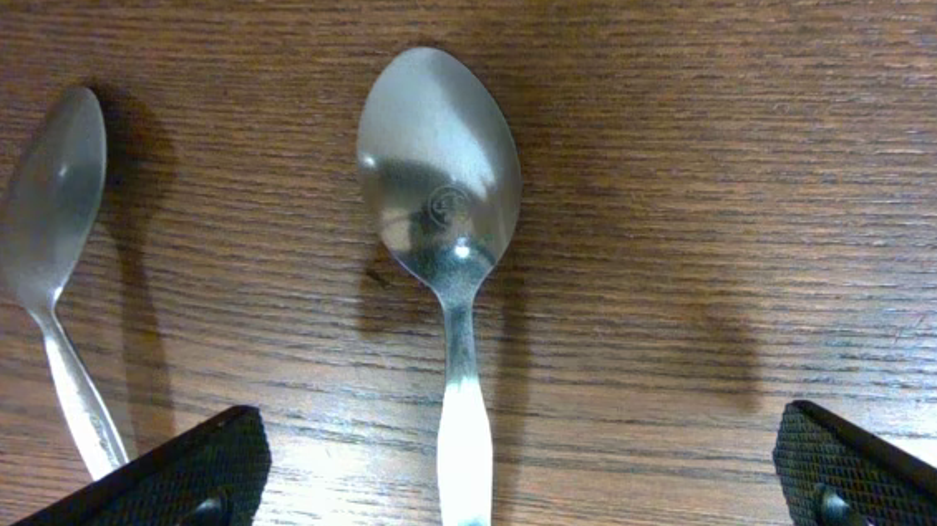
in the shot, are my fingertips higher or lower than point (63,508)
higher
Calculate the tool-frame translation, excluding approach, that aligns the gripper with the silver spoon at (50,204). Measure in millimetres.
left by 90, up by 34
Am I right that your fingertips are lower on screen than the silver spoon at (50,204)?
yes
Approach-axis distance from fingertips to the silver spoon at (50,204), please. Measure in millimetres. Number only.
24
